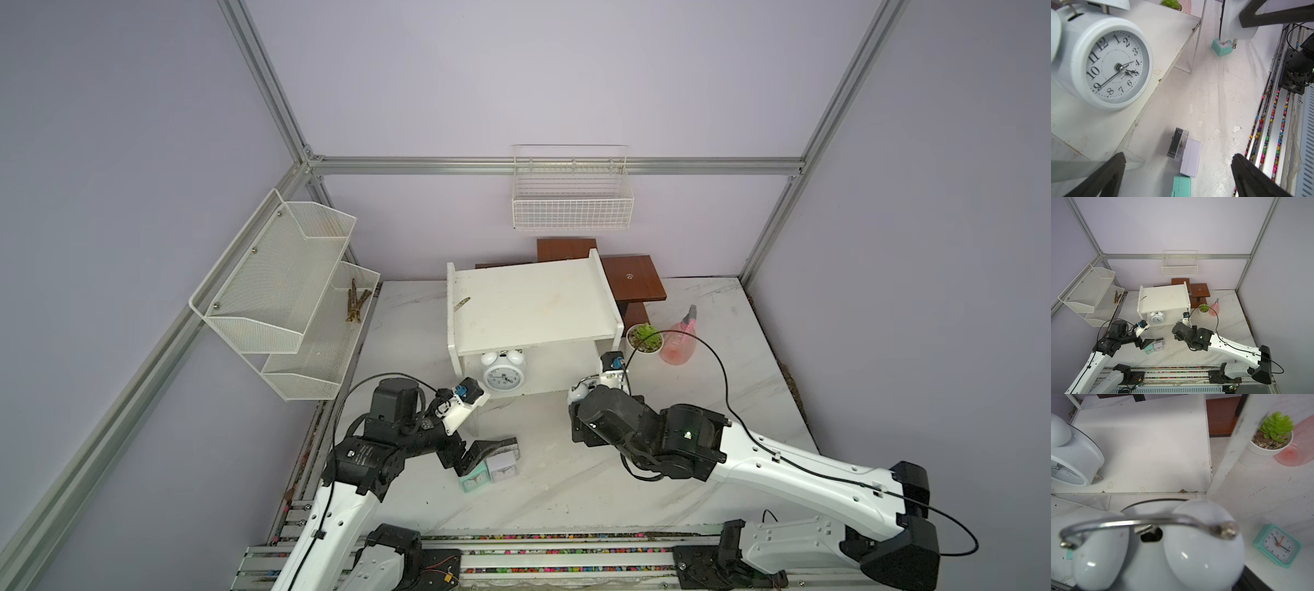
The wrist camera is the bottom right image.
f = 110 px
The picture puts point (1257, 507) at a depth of 32cm.
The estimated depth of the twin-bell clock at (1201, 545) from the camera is 5cm.
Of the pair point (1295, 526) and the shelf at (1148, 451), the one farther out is point (1295, 526).
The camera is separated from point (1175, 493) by 17cm.
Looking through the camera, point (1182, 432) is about 20cm away.
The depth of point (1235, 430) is 7cm.
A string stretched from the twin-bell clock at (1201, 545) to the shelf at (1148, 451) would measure 18cm.
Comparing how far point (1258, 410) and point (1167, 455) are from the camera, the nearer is point (1258, 410).
